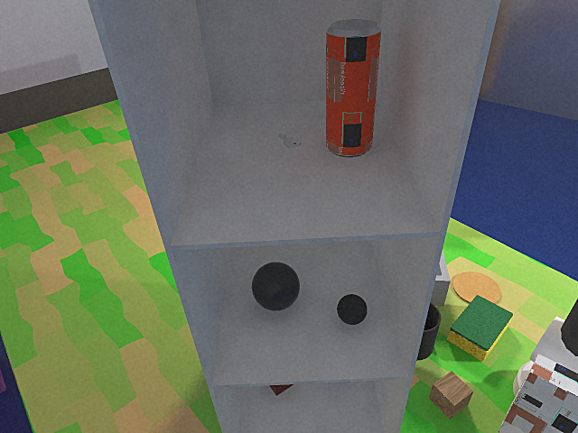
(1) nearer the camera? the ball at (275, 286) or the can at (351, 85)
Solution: Pretty sure it's the can.
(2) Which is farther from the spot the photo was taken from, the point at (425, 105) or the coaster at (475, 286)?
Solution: the coaster at (475, 286)
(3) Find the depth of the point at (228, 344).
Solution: I'd say 544mm.
